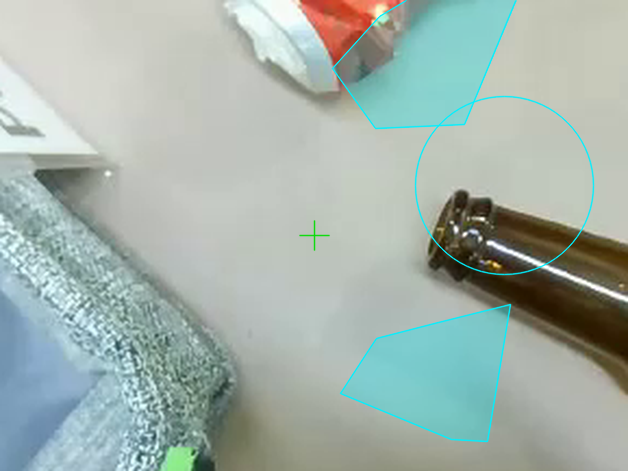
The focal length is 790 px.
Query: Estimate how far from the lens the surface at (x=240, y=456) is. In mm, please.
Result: 246 mm
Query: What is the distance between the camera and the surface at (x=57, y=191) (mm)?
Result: 254 mm
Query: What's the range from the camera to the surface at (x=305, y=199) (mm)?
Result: 259 mm
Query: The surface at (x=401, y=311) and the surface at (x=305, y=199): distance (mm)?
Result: 49 mm
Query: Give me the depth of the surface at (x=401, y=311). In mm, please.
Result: 254 mm
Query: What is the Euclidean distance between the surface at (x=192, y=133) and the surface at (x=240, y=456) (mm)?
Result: 108 mm
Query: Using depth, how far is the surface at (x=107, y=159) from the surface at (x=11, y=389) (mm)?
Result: 82 mm
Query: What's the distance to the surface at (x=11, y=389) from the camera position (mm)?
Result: 232 mm
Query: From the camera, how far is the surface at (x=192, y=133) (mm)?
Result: 261 mm
